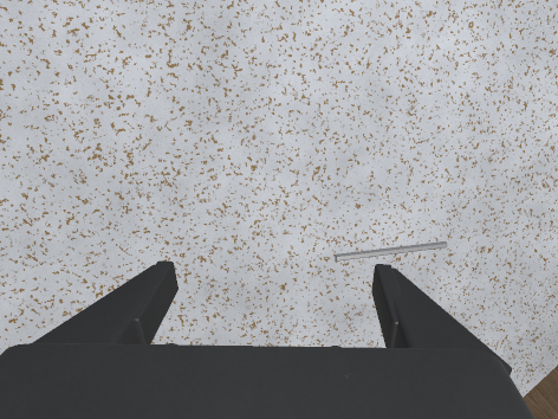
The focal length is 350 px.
> please estimate depth for the surface at (493,155)
1) 412 millimeters
2) 1232 millimeters
3) 238 millimeters
4) 712 millimeters
3
> How far does the surface at (166,181) sit from the surface at (13,255)?
1) 67 millimeters
2) 95 millimeters
2
> Relative to the camera, is the surface at (544,32) nearer than the surface at (66,50)?
1) No
2) Yes
1
> So how far away from us is the surface at (91,256) in this picture?
1) 215 millimeters
2) 144 millimeters
1
> Need depth of the surface at (166,181) from the camera.
1) 105 millimeters
2) 74 millimeters
3) 213 millimeters
4) 150 millimeters
3
> From the camera's point of view, is the surface at (13,255) more than 160 millimeters away?
1) No
2) Yes
2
> How much is the distance from the surface at (91,256) to the surface at (66,50)?
1) 56 millimeters
2) 471 millimeters
3) 114 millimeters
4) 232 millimeters
3
> Depth to the surface at (92,204), please.
1) 415 millimeters
2) 1629 millimeters
3) 823 millimeters
4) 210 millimeters
4
